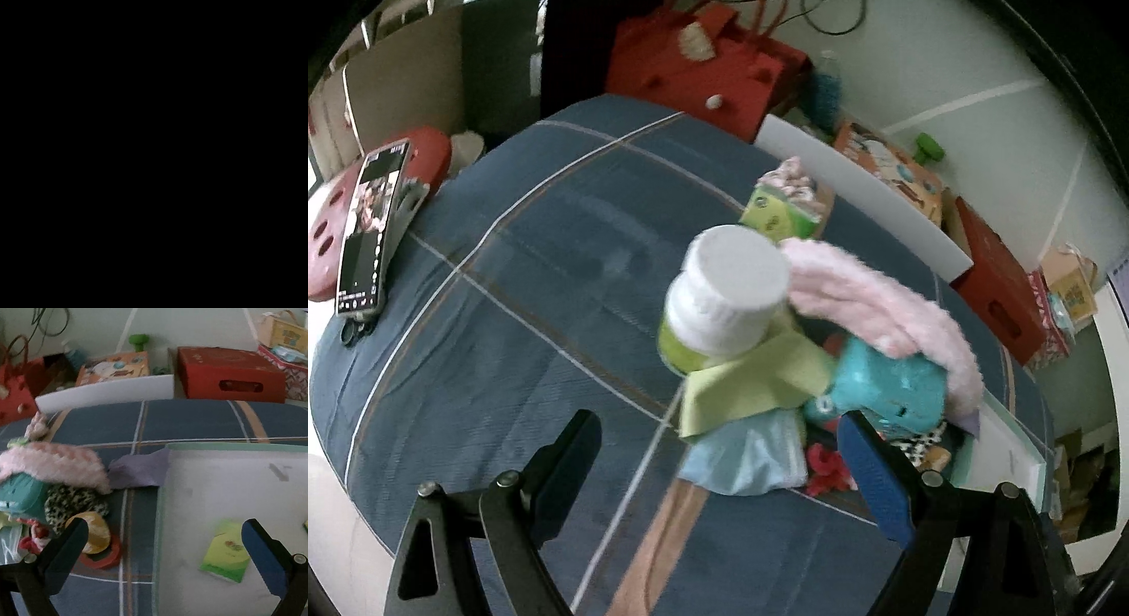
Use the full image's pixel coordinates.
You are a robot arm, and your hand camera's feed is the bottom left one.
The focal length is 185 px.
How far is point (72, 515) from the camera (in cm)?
19.5
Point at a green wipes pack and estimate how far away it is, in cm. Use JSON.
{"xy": [226, 554], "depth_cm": 16.3}
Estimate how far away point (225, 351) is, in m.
0.56
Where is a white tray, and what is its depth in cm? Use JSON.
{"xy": [250, 608], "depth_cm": 13.8}
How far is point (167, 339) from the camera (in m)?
0.59
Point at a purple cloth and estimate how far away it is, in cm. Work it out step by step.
Location: (139, 469)
Edge pixels: (137, 454), (140, 486)
Span in the image = √((140 - 137)² + (486 - 454)²) = 32 px
True span ≈ 4.2 cm
Depth = focal length × true span / span in the image = 185 × 4.2 / 32 = 24.3 cm
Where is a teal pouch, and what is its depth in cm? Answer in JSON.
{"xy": [19, 496], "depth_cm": 15.4}
